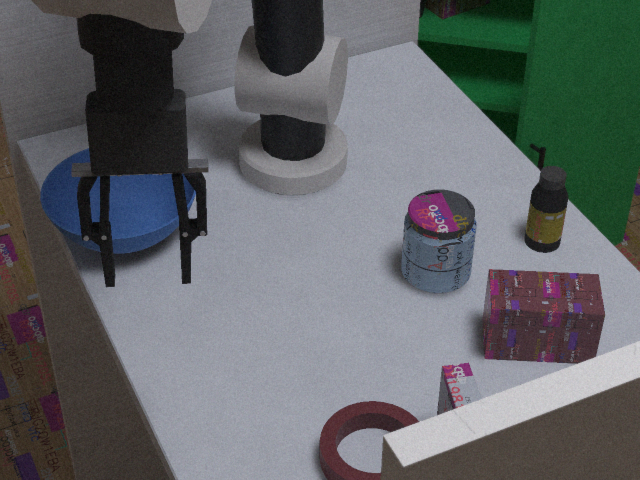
Looking at this photo, what's the depth of the jar @ (438, 241), in m?
approx. 1.3 m
If I drew a straight line from the box @ (542, 316) to the bottle @ (547, 211), how long would it be, in m?
approx. 0.2 m
Can you tell if the bottle @ (547, 211) is more than 0.8 m away from the camera?
yes
Which of the two, point (343, 139) or the box @ (542, 316), is further from the camera?
point (343, 139)
